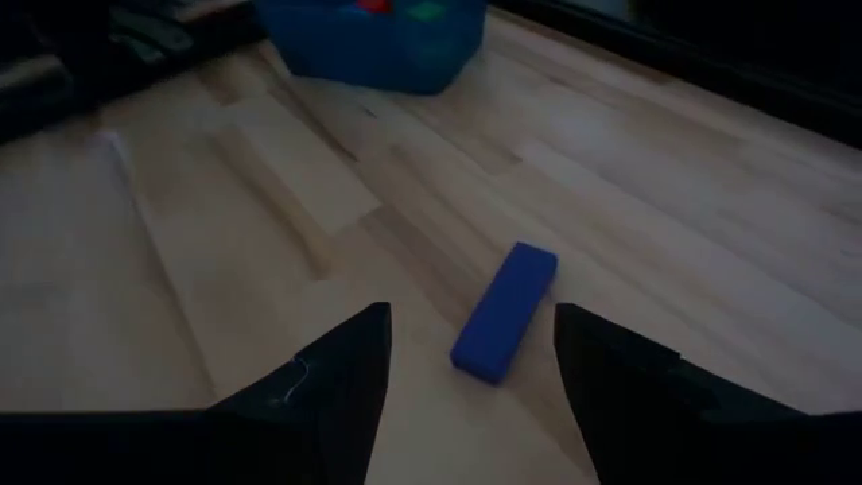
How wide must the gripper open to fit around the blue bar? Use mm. ~25 mm
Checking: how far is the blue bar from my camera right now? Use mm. ~209 mm
